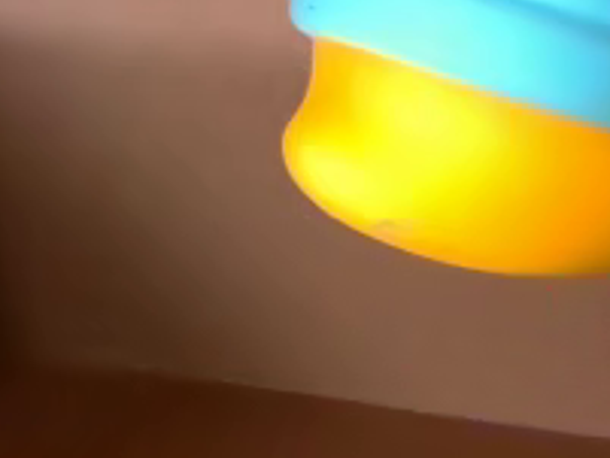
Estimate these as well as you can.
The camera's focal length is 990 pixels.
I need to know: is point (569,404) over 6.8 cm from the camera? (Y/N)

Y

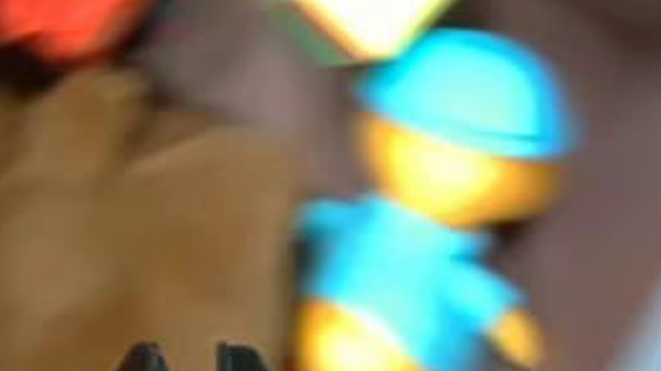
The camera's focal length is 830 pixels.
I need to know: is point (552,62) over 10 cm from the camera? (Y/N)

Y

